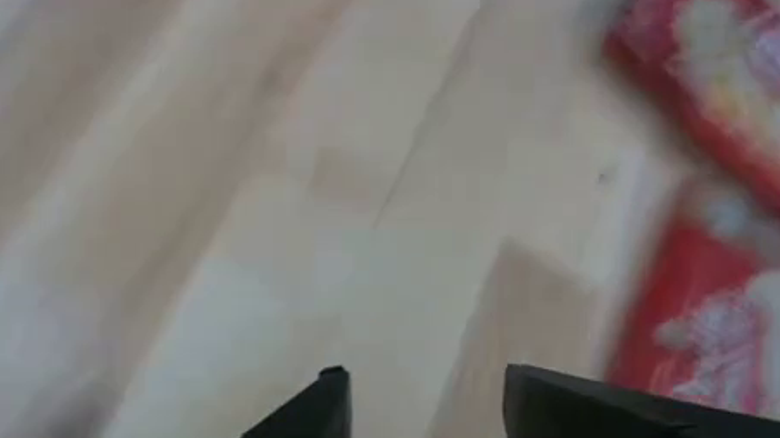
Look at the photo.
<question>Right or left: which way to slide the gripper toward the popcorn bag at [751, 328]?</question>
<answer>Right.</answer>
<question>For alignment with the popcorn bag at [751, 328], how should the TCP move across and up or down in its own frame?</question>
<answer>Right by 15.3 cm, then down by 4.0 cm.</answer>
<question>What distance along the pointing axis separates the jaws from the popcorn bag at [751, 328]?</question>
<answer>Roughly 12.5 cm.</answer>
